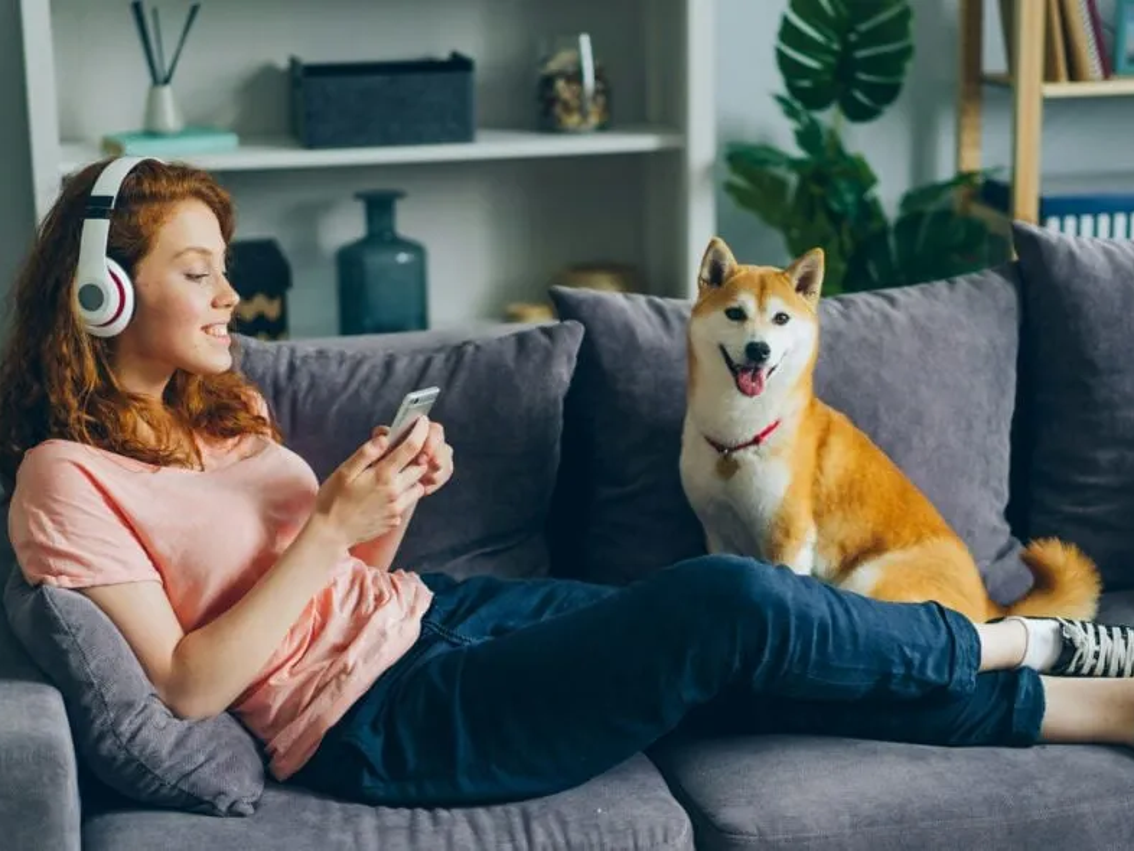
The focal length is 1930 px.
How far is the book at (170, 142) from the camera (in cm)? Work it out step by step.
Edges: (102, 147), (239, 140)
Physical span: about 22.2 cm
Span in pixels = sqrt((239 - 102)^2 + (147 - 140)^2) = 137 px
Depth = focal length * physical span / span in pixels = 1930 * 22.2 / 137 = 312.7 cm
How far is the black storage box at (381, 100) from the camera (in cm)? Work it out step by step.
Edges: (289, 104), (475, 97)
Physical span: about 30.5 cm
Span in pixels = sqrt((475 - 289)^2 + (104 - 97)^2) = 186 px
Depth = focal length * physical span / span in pixels = 1930 * 30.5 / 186 = 316.5 cm
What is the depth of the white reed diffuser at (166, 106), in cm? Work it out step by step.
Edges: (165, 83), (165, 135)
Physical span: about 8.4 cm
Span in pixels = 135 - 83 = 52 px
Depth = focal length * physical span / span in pixels = 1930 * 8.4 / 52 = 311.8 cm
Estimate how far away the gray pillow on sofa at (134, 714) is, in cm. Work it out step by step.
Edges: (2, 599), (258, 809)
Physical span: about 31.6 cm
Span in pixels = sqrt((258 - 2)^2 + (809 - 599)^2) = 331 px
Depth = focal length * physical span / span in pixels = 1930 * 31.6 / 331 = 184.3 cm
